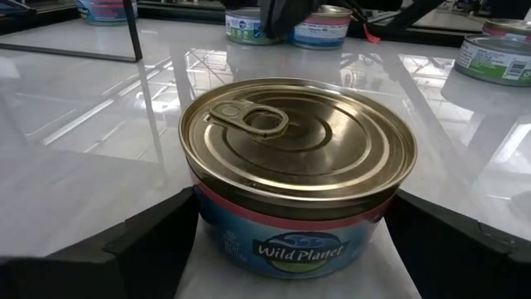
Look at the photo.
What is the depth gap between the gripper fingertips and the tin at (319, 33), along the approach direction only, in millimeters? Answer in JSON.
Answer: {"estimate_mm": 280}
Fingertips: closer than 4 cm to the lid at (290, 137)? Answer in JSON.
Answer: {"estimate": true}
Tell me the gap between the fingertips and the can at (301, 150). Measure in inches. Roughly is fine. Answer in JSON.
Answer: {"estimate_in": 1}
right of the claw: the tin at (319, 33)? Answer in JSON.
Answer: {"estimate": true}
